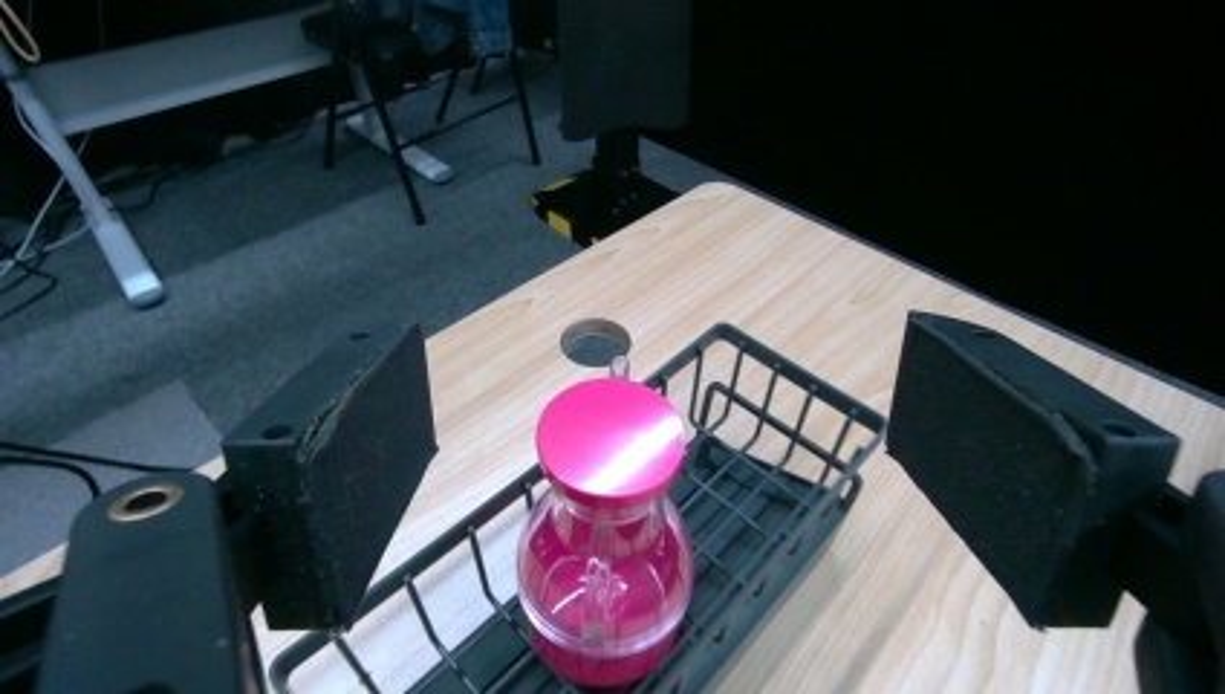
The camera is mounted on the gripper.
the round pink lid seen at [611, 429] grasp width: 0.041 metres.
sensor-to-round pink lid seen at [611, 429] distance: 0.180 metres.
